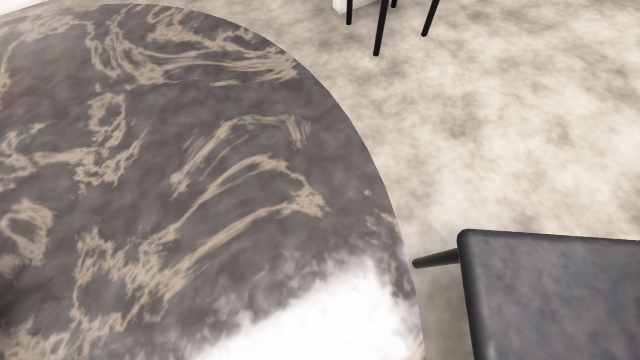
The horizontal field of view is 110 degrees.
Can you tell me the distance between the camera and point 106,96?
50.1 cm

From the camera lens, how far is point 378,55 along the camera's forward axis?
5.029 feet

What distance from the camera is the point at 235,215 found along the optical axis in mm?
370

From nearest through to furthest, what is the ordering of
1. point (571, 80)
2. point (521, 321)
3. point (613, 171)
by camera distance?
point (521, 321), point (613, 171), point (571, 80)

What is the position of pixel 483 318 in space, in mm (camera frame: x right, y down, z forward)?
(343, 290, 477)

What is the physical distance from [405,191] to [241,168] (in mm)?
930

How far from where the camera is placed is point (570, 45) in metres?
1.453

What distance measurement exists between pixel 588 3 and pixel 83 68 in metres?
2.843

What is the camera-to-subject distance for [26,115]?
0.494 metres

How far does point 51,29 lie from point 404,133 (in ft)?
4.527

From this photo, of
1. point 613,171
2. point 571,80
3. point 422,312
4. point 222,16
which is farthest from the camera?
point 222,16

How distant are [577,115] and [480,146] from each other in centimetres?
58.4

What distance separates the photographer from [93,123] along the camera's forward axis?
0.472 meters

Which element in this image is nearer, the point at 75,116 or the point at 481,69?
the point at 75,116

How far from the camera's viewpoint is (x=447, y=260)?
68.9 cm

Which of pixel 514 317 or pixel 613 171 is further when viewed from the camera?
pixel 613 171

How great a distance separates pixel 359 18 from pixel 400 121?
975 mm

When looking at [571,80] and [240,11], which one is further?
[240,11]

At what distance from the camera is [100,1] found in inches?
80.76

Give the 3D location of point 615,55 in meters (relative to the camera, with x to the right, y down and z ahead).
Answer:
(1.812, -0.764, 1.395)

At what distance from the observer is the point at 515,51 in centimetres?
146.4

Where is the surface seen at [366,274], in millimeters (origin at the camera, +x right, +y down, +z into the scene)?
(66, 134, 321)

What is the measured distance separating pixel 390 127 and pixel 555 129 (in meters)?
0.865
